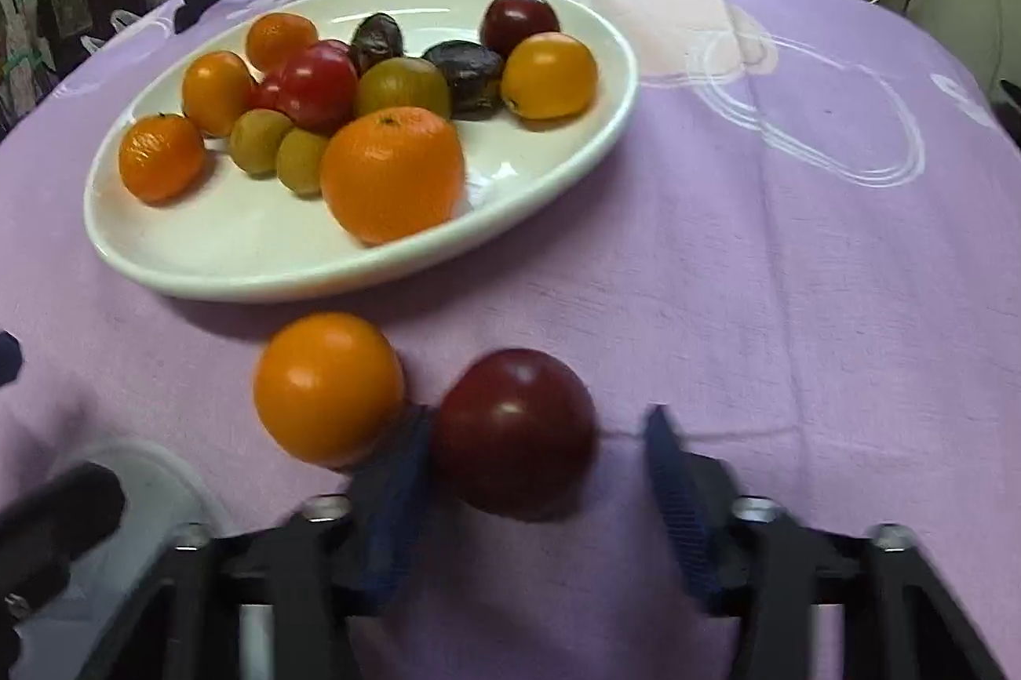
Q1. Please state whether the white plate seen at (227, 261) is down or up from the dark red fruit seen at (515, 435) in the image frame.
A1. up

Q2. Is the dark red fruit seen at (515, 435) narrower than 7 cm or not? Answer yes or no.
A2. yes

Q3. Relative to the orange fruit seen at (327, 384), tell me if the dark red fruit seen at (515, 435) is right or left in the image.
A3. right

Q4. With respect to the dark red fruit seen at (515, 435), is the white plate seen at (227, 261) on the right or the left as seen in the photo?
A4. left

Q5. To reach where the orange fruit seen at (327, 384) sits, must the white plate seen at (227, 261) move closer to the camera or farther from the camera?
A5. closer

